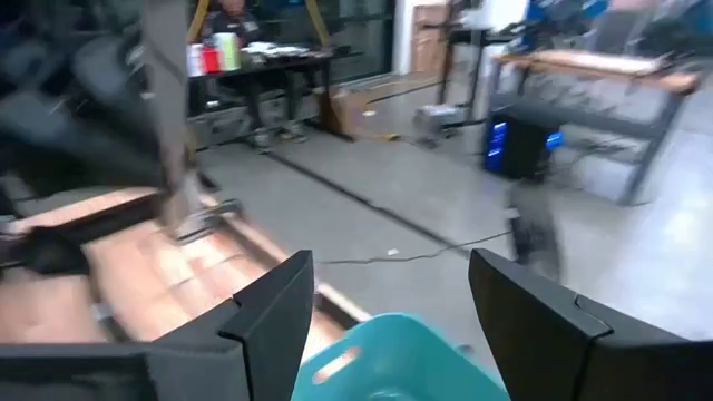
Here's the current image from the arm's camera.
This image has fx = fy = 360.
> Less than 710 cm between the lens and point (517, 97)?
yes
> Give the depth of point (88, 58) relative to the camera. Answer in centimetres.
~18.8 cm
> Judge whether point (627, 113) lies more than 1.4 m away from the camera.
yes
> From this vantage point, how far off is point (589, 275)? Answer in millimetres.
~1914 mm
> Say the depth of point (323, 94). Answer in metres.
~3.876 m
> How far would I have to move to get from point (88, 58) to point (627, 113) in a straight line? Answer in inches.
~130.0 in
